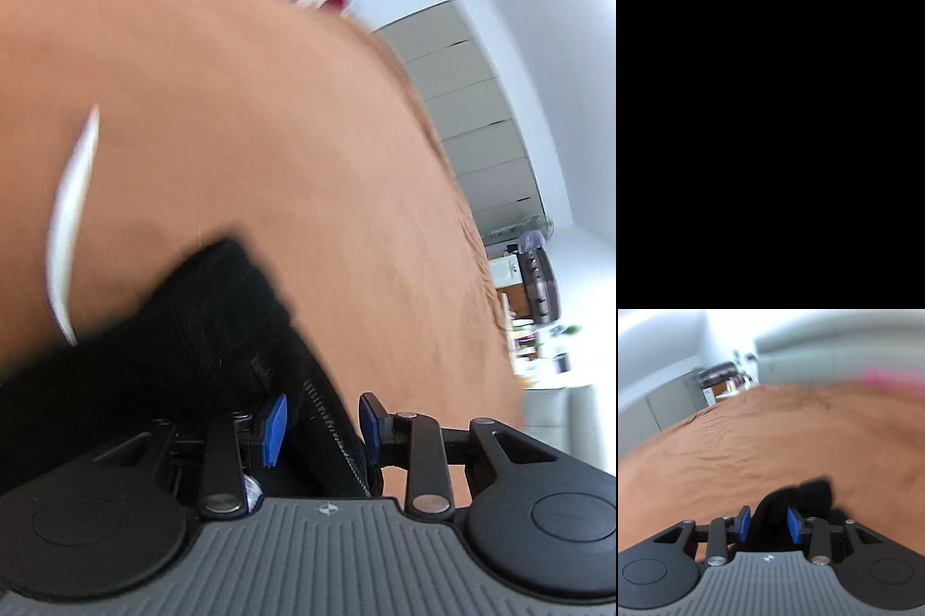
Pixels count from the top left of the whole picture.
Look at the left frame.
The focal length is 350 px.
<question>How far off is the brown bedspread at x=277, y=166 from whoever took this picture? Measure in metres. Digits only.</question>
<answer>0.261</answer>
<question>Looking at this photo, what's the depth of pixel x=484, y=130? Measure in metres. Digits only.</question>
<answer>2.538</answer>
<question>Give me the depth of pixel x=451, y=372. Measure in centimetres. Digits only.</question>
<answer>54.2</answer>
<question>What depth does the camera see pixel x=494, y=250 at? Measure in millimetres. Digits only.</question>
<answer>2674</answer>
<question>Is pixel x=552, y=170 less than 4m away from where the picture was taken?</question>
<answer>Yep</answer>
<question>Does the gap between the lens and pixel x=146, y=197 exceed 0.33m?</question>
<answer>Nope</answer>
